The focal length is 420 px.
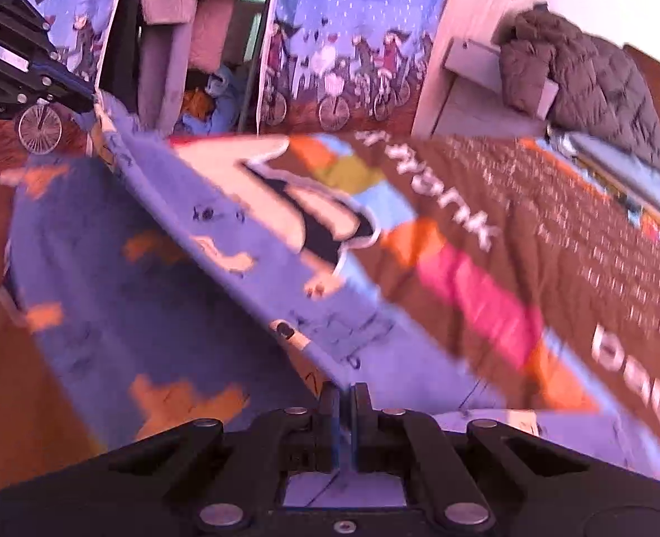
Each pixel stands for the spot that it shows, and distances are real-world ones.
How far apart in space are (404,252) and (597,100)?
1.143 m

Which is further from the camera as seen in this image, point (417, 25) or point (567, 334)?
point (417, 25)

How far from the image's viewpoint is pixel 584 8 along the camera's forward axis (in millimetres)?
1361

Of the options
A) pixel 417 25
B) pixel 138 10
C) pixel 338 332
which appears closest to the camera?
pixel 338 332

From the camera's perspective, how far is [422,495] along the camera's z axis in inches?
2.43

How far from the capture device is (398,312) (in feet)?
1.160

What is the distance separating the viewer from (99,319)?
0.231 meters

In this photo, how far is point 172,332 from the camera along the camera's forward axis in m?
0.248

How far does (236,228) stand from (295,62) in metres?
0.747

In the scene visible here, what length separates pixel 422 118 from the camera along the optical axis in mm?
1506

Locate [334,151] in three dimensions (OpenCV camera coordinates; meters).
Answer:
(0.006, -0.153, 0.535)

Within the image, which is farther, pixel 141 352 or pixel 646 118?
pixel 646 118

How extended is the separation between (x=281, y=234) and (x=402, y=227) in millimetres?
161

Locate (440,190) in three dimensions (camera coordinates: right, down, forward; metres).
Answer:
(0.153, -0.109, 0.563)

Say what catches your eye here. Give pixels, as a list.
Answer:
- pants [250, 255]

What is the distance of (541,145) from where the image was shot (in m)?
1.133

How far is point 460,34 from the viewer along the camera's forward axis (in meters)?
1.310

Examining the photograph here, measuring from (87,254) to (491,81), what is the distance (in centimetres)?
137.3
